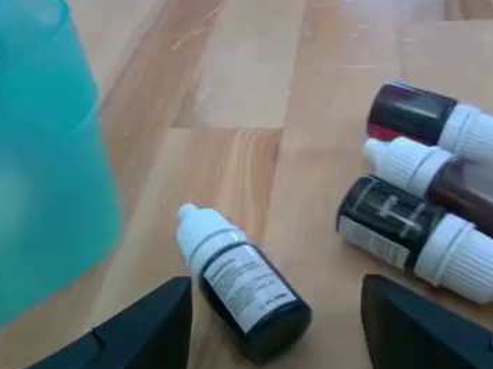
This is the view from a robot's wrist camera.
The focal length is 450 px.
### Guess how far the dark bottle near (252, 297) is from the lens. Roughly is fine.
Roughly 0.10 meters from the viewpoint.

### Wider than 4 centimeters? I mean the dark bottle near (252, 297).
No.

